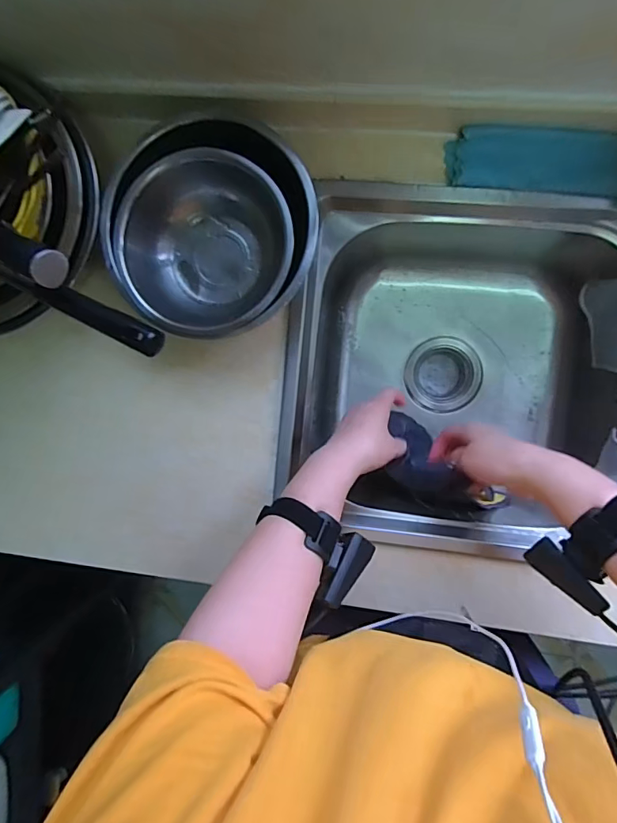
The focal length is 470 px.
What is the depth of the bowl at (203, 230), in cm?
50.1
